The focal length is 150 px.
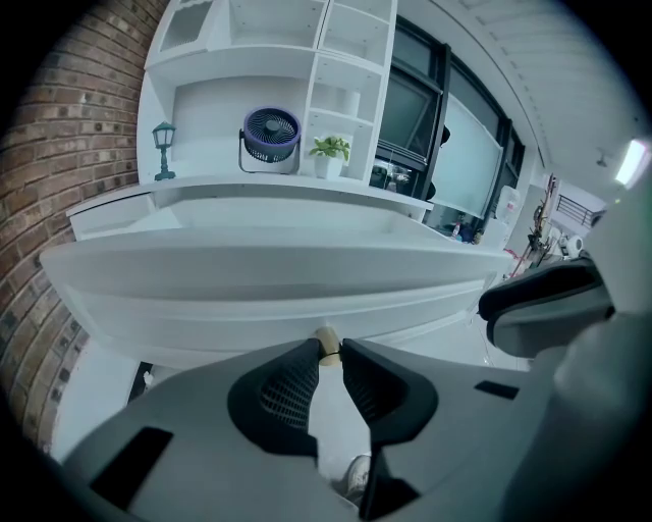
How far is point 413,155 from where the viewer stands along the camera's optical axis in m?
1.123

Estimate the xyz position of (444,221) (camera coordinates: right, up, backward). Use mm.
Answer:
(1628, 577, -1819)

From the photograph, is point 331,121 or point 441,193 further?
point 441,193

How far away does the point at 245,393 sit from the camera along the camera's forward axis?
0.142 feet

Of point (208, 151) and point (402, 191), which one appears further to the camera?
point (402, 191)

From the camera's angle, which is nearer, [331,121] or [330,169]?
[330,169]

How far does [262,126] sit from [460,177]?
222.3 centimetres

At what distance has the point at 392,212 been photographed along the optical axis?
37.0 cm

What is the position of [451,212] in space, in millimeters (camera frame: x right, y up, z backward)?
(1721, 702, -1753)

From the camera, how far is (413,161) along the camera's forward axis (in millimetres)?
1158

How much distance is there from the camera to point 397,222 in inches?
15.06

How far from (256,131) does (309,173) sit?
24.9 centimetres

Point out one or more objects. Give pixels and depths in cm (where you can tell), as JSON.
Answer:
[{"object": "small potted plant", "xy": [328, 151], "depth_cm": 39.0}, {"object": "white shelves", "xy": [274, 42]}, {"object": "blue fan", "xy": [270, 132], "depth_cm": 31.1}, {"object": "small cream nub", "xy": [328, 345], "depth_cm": 10.1}]

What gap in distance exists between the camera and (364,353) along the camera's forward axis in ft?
0.260

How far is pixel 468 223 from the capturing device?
190.7 cm

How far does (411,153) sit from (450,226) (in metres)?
1.367

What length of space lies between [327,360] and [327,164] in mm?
480

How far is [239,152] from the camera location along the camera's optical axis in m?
0.327
